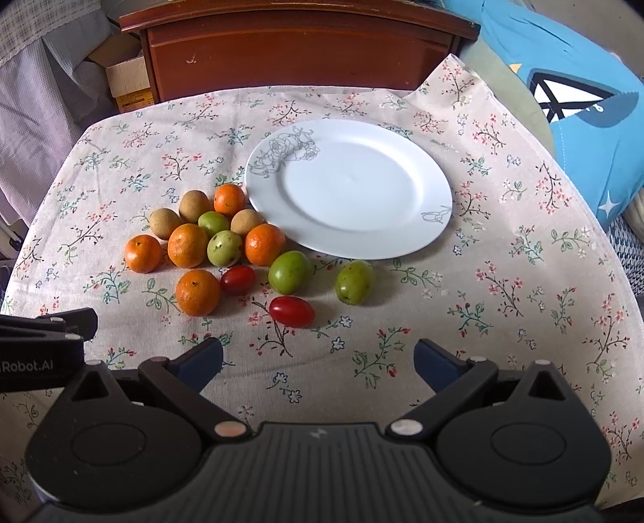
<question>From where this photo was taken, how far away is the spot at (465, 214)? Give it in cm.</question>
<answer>28.8 cm</answer>
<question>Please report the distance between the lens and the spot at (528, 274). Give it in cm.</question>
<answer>25.1 cm</answer>
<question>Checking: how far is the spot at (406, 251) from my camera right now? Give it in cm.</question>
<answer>23.5 cm</answer>
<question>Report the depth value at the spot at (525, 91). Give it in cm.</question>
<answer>23.4 cm</answer>
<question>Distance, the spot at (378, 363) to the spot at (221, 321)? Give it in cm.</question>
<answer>11.6 cm</answer>
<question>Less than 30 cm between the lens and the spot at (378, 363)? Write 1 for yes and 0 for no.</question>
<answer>1</answer>
